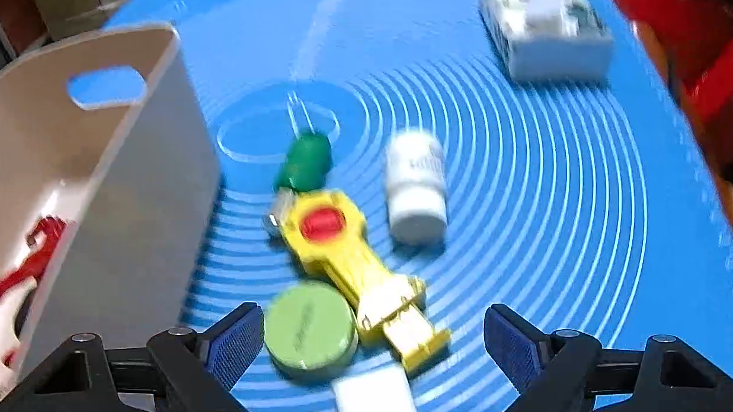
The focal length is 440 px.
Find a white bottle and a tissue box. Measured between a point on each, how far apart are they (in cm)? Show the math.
White bottle: pixel (414, 153), depth ≈ 26.4 cm
Tissue box: pixel (572, 49), depth ≈ 32.5 cm
Difference in the image plane ≈ 17.0 cm
Depth difference = 32.5 - 26.4 = 6.1 cm
Straight-line distance = √(difference in the image plane² + depth difference²) = √(17.0² + 6.1²) = 18.1 cm
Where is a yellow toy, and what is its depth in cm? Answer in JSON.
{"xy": [322, 228], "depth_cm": 25.2}
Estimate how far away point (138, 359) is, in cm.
8.0
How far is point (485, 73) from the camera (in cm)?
36.6
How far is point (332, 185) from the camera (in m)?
0.302
